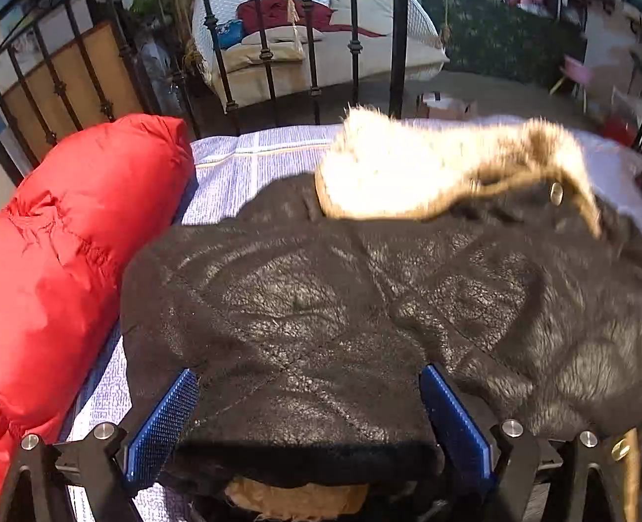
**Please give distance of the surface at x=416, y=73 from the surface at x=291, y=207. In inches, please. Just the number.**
50.1

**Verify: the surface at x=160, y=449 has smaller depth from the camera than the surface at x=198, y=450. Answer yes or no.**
Yes

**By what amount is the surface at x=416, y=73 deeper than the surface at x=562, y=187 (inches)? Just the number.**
36.1

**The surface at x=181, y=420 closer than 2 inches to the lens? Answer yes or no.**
No

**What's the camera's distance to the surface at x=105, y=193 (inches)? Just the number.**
7.6

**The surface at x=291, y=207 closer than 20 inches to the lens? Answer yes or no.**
Yes

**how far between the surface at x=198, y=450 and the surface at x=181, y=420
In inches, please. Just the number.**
0.9

